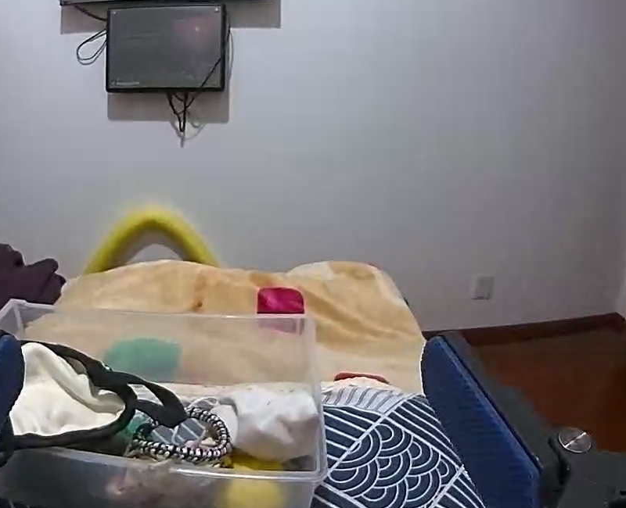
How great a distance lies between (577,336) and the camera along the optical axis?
201.4cm

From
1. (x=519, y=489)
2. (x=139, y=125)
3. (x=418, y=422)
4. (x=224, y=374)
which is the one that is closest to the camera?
(x=519, y=489)

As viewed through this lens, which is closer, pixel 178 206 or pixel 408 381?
pixel 408 381

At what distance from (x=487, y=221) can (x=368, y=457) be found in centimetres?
164.7

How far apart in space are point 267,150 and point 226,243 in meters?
0.36

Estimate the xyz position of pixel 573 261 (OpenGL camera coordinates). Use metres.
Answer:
(1.169, -0.059, -1.938)

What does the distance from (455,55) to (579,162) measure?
2.384 ft

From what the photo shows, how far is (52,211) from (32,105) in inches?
15.52

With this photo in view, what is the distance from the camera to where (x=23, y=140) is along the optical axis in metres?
1.46

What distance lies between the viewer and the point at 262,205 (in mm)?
1663

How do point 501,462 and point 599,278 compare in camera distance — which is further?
point 599,278

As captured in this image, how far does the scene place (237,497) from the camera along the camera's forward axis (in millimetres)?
238

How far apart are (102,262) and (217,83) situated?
2.496 ft

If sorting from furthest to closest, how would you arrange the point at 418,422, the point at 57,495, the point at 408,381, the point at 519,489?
the point at 408,381, the point at 418,422, the point at 57,495, the point at 519,489

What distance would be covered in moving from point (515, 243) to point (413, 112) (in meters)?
0.69

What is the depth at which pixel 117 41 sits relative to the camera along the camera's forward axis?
4.436 feet

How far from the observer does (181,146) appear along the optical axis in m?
1.56

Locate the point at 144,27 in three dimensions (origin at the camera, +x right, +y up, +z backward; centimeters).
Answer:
(-51.9, 72.2, -135.2)

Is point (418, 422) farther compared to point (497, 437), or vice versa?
point (418, 422)

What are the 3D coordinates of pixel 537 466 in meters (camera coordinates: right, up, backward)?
(0.042, -0.039, -0.075)

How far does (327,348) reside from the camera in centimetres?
80.1

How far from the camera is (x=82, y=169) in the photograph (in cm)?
153.0

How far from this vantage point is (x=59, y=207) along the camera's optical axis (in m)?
1.56
